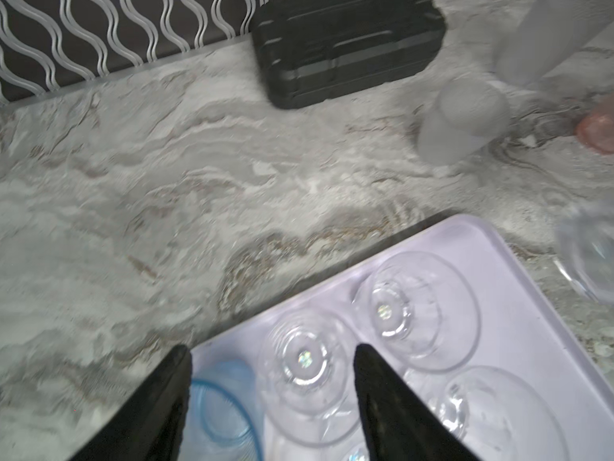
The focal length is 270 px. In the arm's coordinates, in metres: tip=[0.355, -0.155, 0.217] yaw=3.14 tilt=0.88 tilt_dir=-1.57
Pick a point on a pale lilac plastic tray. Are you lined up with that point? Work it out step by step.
Pale lilac plastic tray: at (528, 343)
Going straight down, the gripper lands at: (277, 341)
Error right in the image ≈ 0.255 m
Error up in the image ≈ -0.004 m
Image right, in the arm's axes = (cos(yaw), sin(yaw)) = (cos(3.14), sin(3.14)) = (-1.000, 0.002)
Image up, in the arm's axes = (-sin(yaw), cos(yaw)) = (-0.002, -1.000)
Move = error right · image right + error up · image up = 0.255 · (-1.000, 0.002) + (-0.004) · (-0.002, -1.000) = (-0.255, 0.005) m
Goal = tip + move = (0.355, -0.155) + (-0.255, 0.005) = (0.100, -0.150) m
Length of the move = √((-0.255)² + 0.005²) = 0.255 m
Lined up (within 0.02 m)? 0.255 ≥ 0.02, so no
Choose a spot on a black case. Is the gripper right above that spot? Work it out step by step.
Black case: at (344, 38)
Going straight down, the gripper lands at: (277, 341)
Error right in the image ≈ 0.090 m
Error up in the image ≈ 0.328 m
Image right, in the arm's axes = (cos(yaw), sin(yaw)) = (cos(3.14), sin(3.14)) = (-1.000, 0.002)
Image up, in the arm's axes = (-sin(yaw), cos(yaw)) = (-0.002, -1.000)
Move = error right · image right + error up · image up = 0.090 · (-1.000, 0.002) + 0.328 · (-0.002, -1.000) = (-0.091, -0.328) m
Goal = tip + move = (0.355, -0.155) + (-0.091, -0.328) = (0.264, -0.483) m
Length of the move = √((-0.091)² + (-0.328)²) = 0.340 m
Lined up (within 0.02 m)? 0.340 ≥ 0.02, so no
